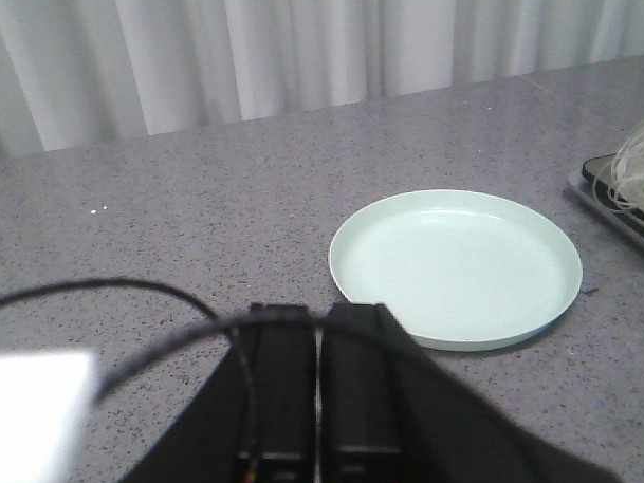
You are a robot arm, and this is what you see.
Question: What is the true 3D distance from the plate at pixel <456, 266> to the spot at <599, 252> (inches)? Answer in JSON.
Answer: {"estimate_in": 4.5}

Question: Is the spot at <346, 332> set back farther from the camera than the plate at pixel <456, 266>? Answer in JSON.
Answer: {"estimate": false}

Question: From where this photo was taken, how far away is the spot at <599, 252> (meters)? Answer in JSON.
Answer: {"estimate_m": 0.413}

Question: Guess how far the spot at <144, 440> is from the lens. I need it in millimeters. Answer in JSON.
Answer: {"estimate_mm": 314}

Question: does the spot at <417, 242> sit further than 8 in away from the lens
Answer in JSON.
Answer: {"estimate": true}

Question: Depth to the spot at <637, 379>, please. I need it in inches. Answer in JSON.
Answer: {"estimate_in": 12.5}

